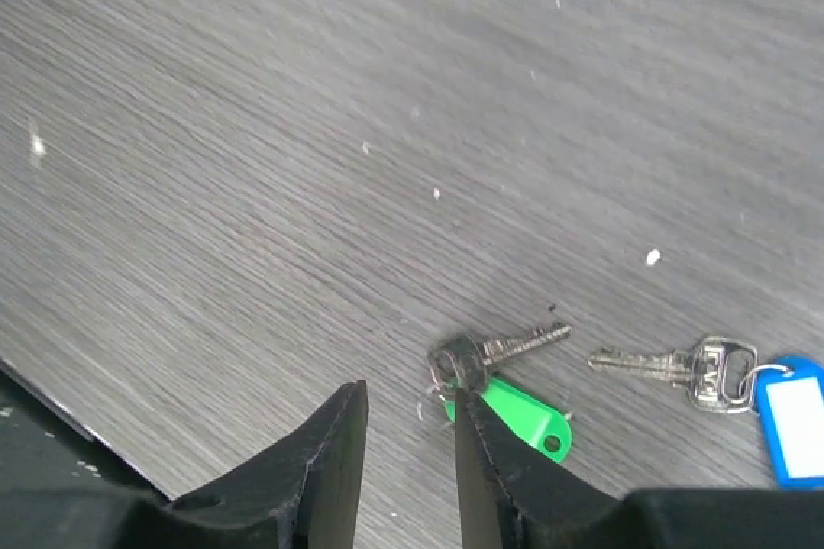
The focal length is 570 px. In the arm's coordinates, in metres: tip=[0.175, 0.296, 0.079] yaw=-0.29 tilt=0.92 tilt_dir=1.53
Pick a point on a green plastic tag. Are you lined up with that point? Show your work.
Green plastic tag: pixel (539, 423)
Spot straight below the gripper: (463, 385)
Error right in the image ≈ 0.028 m
Error up in the image ≈ -0.011 m
Image right, in the arm's axes = (cos(yaw), sin(yaw)) = (cos(-0.29), sin(-0.29)) = (0.958, -0.286)
Image up, in the arm's axes = (-sin(yaw), cos(yaw)) = (0.286, 0.958)
Move = error right × image right + error up × image up = 0.028 × (0.958, -0.286) + (-0.011) × (0.286, 0.958) = (0.024, -0.019) m
Target = tip + move = (0.175, 0.296) + (0.024, -0.019) = (0.199, 0.277) m
Distance to move = √(0.024² + (-0.019)²) = 0.031 m
Lined up (within 0.02 m)? 0.031 ≥ 0.02, so no
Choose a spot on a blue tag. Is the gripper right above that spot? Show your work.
Blue tag: pixel (807, 430)
Spot straight below the gripper: (463, 385)
Error right in the image ≈ 0.110 m
Error up in the image ≈ -0.010 m
Image right, in the arm's axes = (cos(yaw), sin(yaw)) = (cos(-0.29), sin(-0.29)) = (0.958, -0.286)
Image up, in the arm's axes = (-sin(yaw), cos(yaw)) = (0.286, 0.958)
Move = error right × image right + error up × image up = 0.110 × (0.958, -0.286) + (-0.010) × (0.286, 0.958) = (0.103, -0.041) m
Target = tip + move = (0.175, 0.296) + (0.103, -0.041) = (0.278, 0.255) m
Distance to move = √(0.103² + (-0.041)²) = 0.111 m
Lined up (within 0.02 m)? 0.111 ≥ 0.02, so no
